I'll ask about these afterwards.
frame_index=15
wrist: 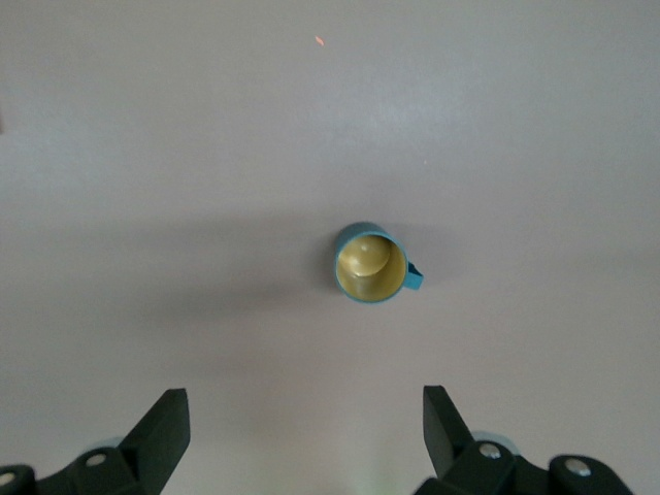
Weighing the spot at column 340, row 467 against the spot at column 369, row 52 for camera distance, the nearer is the spot at column 369, row 52.
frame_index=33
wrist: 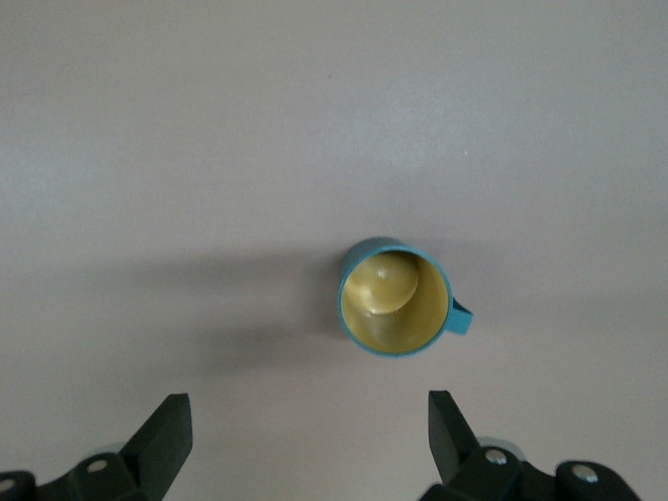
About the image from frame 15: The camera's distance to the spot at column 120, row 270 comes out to 53 cm.
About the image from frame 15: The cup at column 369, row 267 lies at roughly 53 cm from the camera.
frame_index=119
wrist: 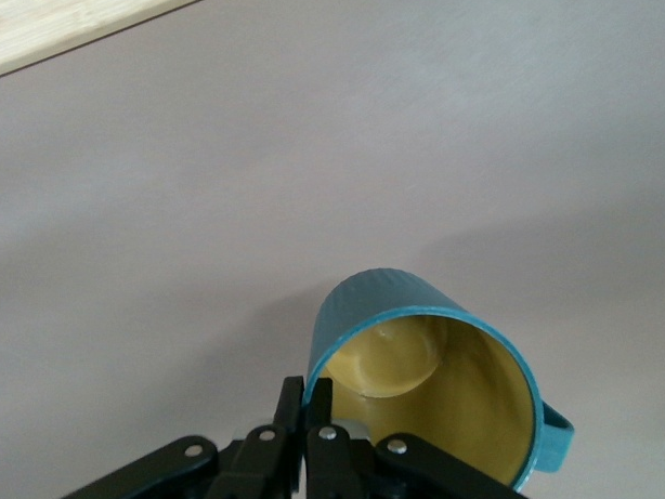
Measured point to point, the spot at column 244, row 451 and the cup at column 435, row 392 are 13 cm apart.
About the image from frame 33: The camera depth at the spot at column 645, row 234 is 37 cm.
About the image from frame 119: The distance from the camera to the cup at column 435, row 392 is 21 cm.
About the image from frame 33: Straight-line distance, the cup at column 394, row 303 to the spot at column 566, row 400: 20 cm.
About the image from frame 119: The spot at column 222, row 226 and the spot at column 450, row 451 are 24 cm apart.
